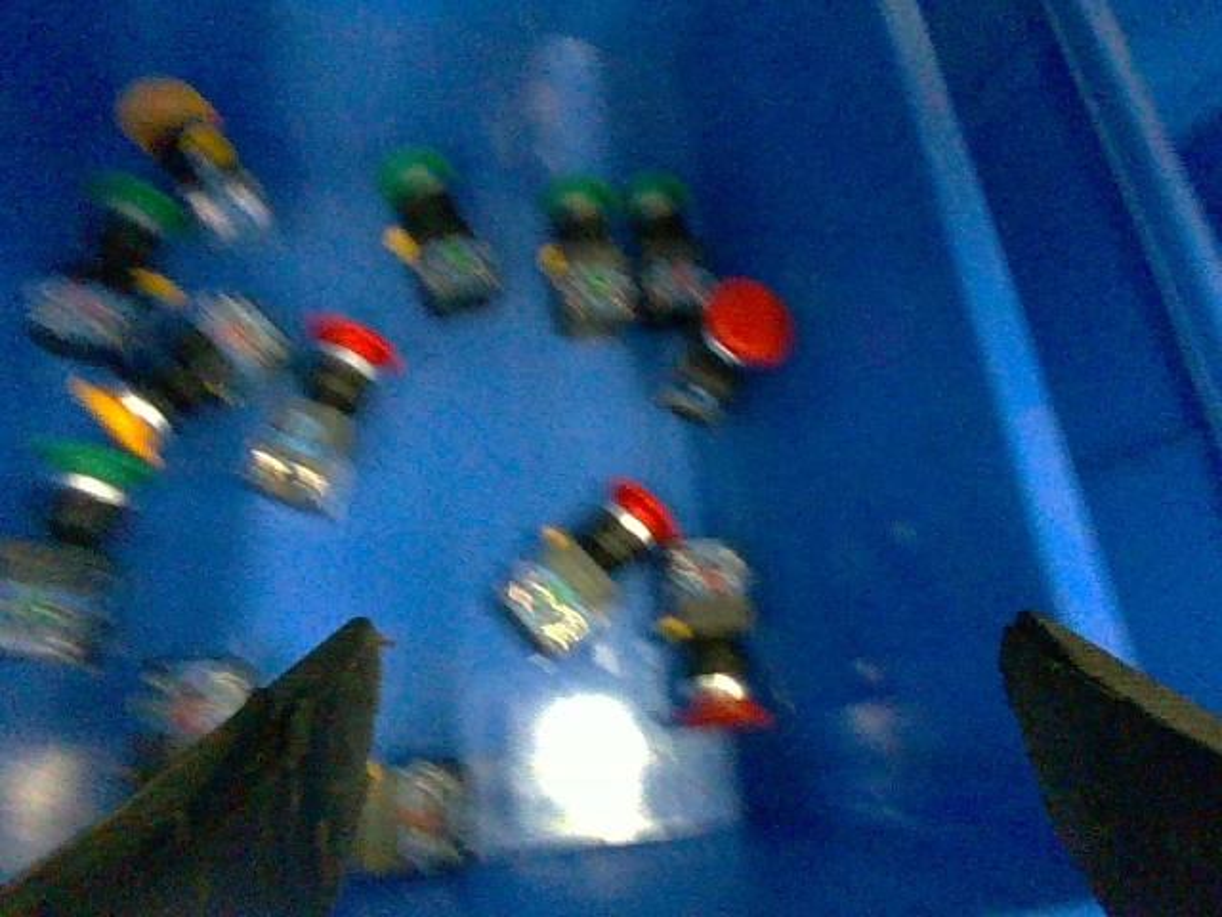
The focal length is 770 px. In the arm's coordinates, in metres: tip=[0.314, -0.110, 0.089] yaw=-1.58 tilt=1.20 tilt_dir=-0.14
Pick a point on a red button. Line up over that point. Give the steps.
Red button: at (749, 319)
Going straight down, the gripper lands at: (424, 883)
Offset right in the picture ≈ 0.089 m
Offset up in the picture ≈ 0.201 m
Picture right, in the arm's axes = (cos(yaw), sin(yaw)) = (cos(-1.58), sin(-1.58)) = (-0.009, -1.000)
Picture up, in the arm's axes = (-sin(yaw), cos(yaw)) = (1.000, -0.009)
Move = offset right × picture right + offset up × picture up = 0.089 × (-0.009, -1.000) + 0.201 × (1.000, -0.009) = (0.200, -0.091) m
Goal = tip + move = (0.314, -0.110) + (0.200, -0.091) = (0.514, -0.201) m
Length of the move = √(0.200² + (-0.091)²) = 0.220 m
Lined up before moving (within 0.02 m)? 0.220 ≥ 0.02, so no
